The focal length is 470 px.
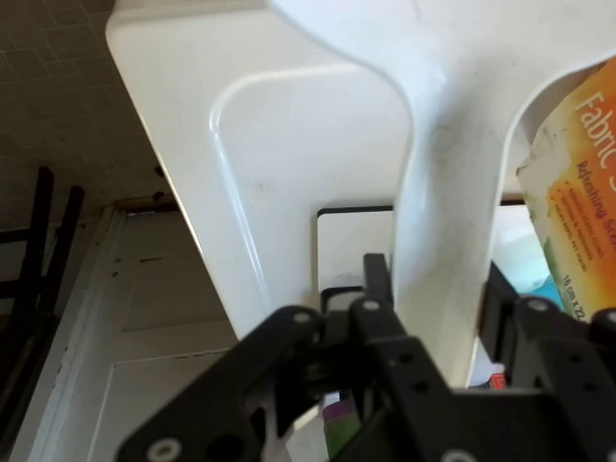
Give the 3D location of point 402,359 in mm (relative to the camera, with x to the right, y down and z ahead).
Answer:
(19, 26, 95)

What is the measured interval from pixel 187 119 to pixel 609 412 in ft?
0.81

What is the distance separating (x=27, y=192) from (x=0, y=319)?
16.65 inches

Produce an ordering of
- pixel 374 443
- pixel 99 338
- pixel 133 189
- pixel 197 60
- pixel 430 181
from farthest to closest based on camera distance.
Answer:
1. pixel 133 189
2. pixel 99 338
3. pixel 197 60
4. pixel 430 181
5. pixel 374 443

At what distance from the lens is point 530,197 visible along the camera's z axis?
27.0cm

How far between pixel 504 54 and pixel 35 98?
142.0 cm

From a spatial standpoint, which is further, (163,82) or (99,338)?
(99,338)

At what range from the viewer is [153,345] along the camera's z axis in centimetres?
125.7

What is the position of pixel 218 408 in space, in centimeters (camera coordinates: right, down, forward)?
(-1.7, 3.3, 9.0)

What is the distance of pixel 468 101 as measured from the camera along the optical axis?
0.14 m

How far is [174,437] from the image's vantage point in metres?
0.08

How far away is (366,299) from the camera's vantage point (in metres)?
0.13

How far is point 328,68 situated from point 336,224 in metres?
0.12

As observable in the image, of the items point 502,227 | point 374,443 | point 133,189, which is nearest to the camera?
point 374,443

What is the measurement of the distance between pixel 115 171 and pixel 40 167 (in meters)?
0.20

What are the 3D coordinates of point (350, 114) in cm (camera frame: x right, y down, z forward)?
(2.5, -6.9, 27.7)

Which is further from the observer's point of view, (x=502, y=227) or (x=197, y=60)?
(x=502, y=227)

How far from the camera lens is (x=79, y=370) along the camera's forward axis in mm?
1238

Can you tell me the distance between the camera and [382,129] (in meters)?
0.29

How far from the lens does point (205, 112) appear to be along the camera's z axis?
271 mm

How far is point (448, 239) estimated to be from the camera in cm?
15.4

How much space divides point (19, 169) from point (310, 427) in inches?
49.74

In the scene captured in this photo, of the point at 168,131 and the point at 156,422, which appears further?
the point at 168,131
